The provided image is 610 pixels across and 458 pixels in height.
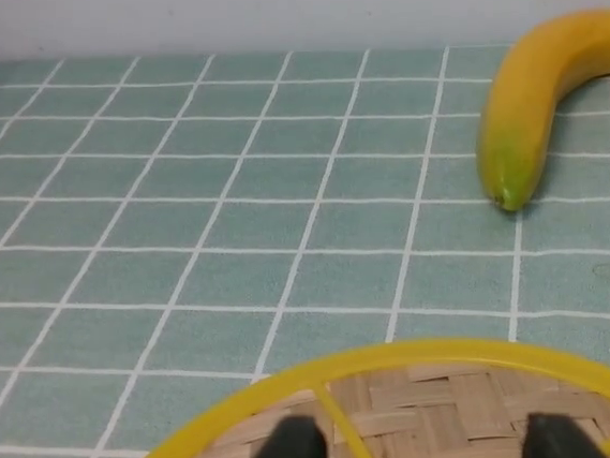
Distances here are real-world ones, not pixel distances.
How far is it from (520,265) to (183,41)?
262 mm

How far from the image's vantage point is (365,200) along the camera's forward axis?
16.11 inches

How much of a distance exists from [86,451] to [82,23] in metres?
0.30

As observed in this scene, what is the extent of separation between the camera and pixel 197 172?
0.44 m

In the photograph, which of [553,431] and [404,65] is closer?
[553,431]

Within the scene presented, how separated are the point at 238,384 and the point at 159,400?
0.03 meters

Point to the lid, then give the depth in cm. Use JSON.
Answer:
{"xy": [463, 399], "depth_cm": 29.5}

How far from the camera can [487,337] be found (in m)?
0.33

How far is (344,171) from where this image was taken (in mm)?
430

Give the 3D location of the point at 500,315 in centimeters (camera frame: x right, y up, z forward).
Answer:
(6.9, -3.1, 33.9)

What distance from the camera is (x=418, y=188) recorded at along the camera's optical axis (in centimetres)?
41.2

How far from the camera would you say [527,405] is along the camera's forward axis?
288mm

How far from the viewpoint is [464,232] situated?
0.38m

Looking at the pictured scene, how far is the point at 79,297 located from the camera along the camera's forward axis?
0.38 metres

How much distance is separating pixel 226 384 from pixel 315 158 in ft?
0.47

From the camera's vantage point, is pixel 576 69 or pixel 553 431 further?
pixel 576 69

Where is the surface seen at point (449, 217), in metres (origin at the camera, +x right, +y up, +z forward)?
(0.059, 0.005, 0.392)
